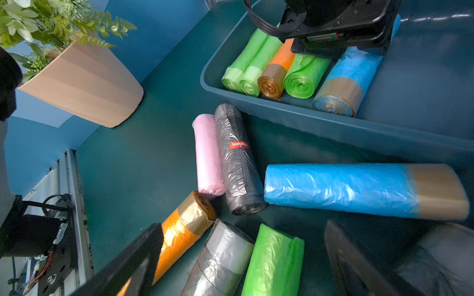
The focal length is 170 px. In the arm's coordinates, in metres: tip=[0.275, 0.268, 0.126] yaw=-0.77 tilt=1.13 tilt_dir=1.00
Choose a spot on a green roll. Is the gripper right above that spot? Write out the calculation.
Green roll: at (274, 259)
Going straight down, the gripper lands at: (273, 250)
Gap right in the image ≈ -0.001 m
Gap up in the image ≈ -0.006 m
Image right, in the arm's axes = (cos(yaw), sin(yaw)) = (cos(-0.77), sin(-0.77)) = (0.718, -0.696)
Image up, in the arm's axes = (-sin(yaw), cos(yaw)) = (0.696, 0.718)
Move = gap right × image right + gap up × image up = -0.001 × (0.718, -0.696) + (-0.006) × (0.696, 0.718) = (-0.005, -0.004) m
Target = tip + move = (0.275, 0.268) + (-0.005, -0.004) = (0.270, 0.264) m
Length of the move = √((-0.005)² + (-0.004)²) = 0.006 m
Lined up (within 0.02 m)? 0.006 < 0.02, so yes
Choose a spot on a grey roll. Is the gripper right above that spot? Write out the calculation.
Grey roll: at (223, 259)
Going straight down, the gripper lands at: (273, 250)
Gap right in the image ≈ -0.052 m
Gap up in the image ≈ -0.006 m
Image right, in the arm's axes = (cos(yaw), sin(yaw)) = (cos(-0.77), sin(-0.77)) = (0.718, -0.696)
Image up, in the arm's axes = (-sin(yaw), cos(yaw)) = (0.696, 0.718)
Move = gap right × image right + gap up × image up = -0.052 × (0.718, -0.696) + (-0.006) × (0.696, 0.718) = (-0.042, 0.032) m
Target = tip + move = (0.275, 0.268) + (-0.042, 0.032) = (0.233, 0.300) m
Length of the move = √((-0.042)² + 0.032²) = 0.053 m
Lined up (within 0.02 m)? 0.053 ≥ 0.02, so no
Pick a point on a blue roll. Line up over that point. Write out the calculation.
Blue roll: at (346, 76)
Going straight down, the gripper lands at: (273, 250)
Gap right in the image ≈ 0.109 m
Gap up in the image ≈ 0.160 m
Image right, in the arm's axes = (cos(yaw), sin(yaw)) = (cos(-0.77), sin(-0.77)) = (0.718, -0.696)
Image up, in the arm's axes = (-sin(yaw), cos(yaw)) = (0.696, 0.718)
Move = gap right × image right + gap up × image up = 0.109 × (0.718, -0.696) + 0.160 × (0.696, 0.718) = (0.190, 0.039) m
Target = tip + move = (0.275, 0.268) + (0.190, 0.039) = (0.465, 0.307) m
Length of the move = √(0.190² + 0.039²) = 0.194 m
Already lined up (within 0.02 m)? 0.194 ≥ 0.02, so no
